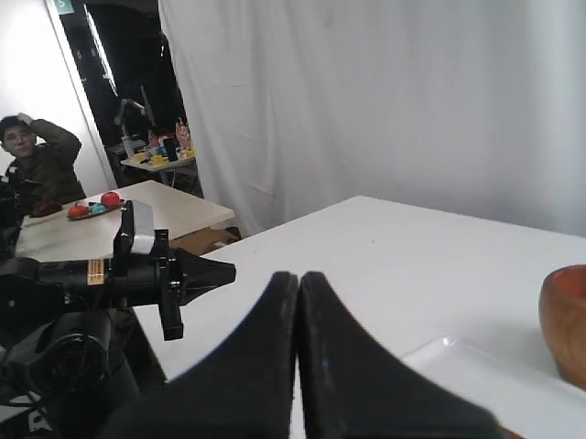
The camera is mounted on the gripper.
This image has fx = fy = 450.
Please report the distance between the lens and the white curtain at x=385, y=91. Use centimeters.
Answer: 120.9 centimeters
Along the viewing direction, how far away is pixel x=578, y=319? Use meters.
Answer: 0.434 meters
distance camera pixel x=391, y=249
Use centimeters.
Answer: 91.2 centimeters
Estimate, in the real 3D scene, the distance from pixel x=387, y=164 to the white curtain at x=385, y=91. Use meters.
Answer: 0.208 meters
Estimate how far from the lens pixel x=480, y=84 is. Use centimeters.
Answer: 96.4 centimeters
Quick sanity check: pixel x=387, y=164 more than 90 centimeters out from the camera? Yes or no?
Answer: yes
